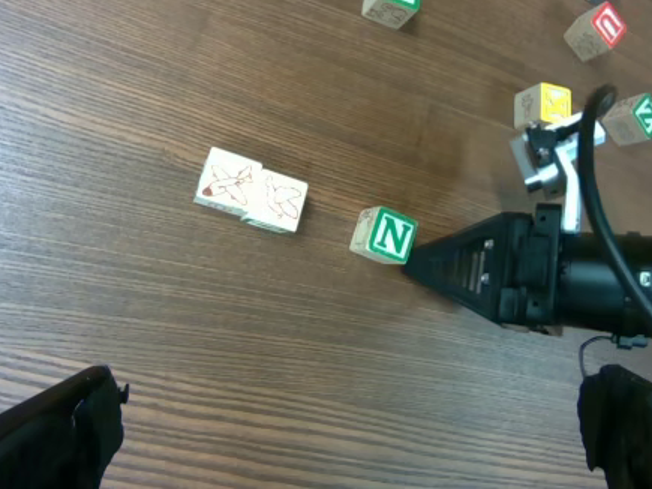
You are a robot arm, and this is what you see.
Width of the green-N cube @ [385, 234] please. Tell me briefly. The green-N cube @ [385, 234] is approximately 0.038 m in width.
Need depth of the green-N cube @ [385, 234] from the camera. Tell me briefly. Looking through the camera, the green-N cube @ [385, 234] is about 0.307 m away.
